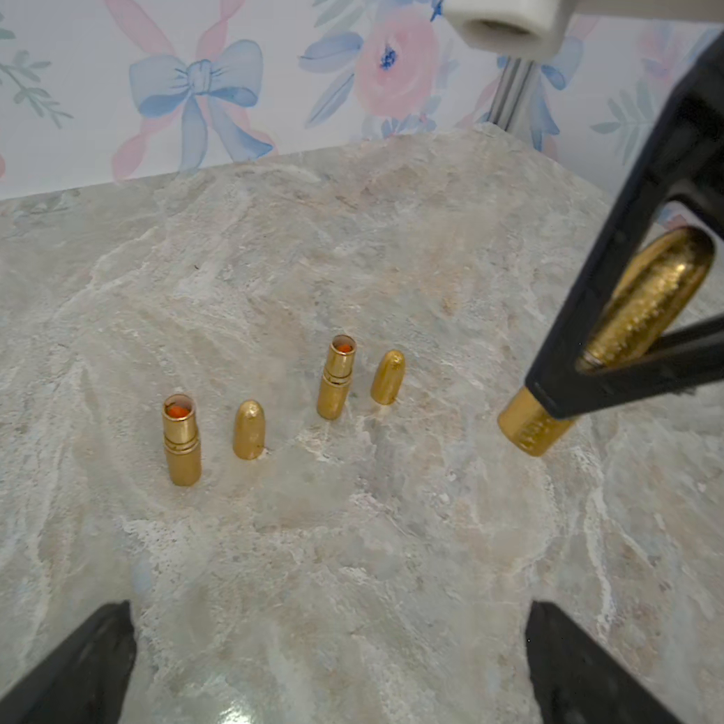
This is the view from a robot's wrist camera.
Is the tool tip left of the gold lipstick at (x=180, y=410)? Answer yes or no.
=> no
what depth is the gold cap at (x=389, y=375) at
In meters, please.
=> about 0.323 m
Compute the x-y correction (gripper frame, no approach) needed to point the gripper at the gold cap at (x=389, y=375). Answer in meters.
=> 0.040 m to the right, 0.071 m down
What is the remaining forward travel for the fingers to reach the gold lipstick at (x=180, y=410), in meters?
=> about 0.138 m
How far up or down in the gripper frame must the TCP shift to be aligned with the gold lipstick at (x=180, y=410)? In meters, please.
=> 0.044 m down
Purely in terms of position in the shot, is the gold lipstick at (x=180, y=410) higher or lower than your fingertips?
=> higher
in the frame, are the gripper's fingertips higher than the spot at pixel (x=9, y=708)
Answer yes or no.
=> yes
